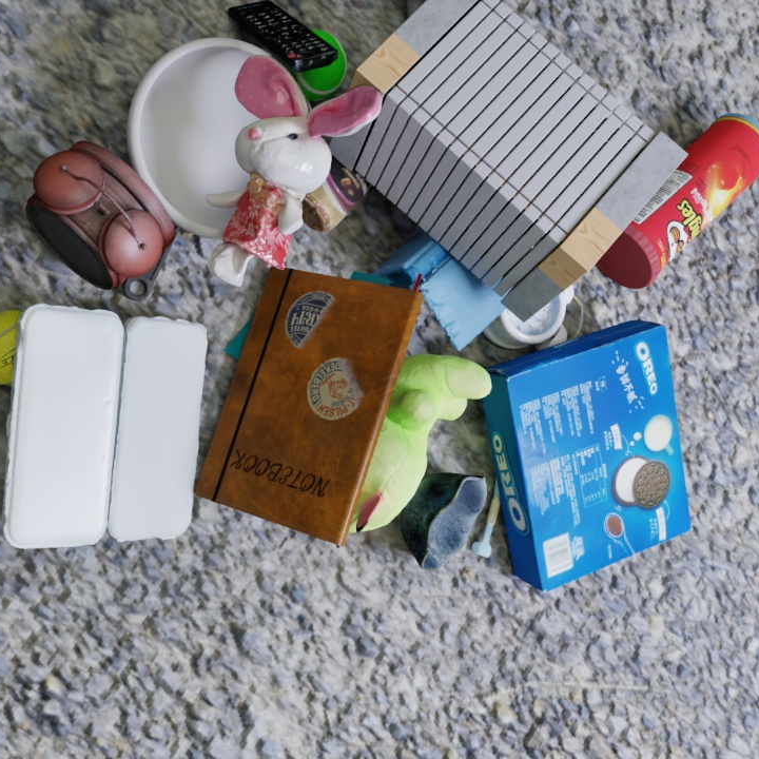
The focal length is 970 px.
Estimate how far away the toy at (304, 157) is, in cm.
81.8
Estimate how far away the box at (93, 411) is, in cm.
85.2
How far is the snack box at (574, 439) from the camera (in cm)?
100.2
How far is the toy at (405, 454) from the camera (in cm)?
91.5
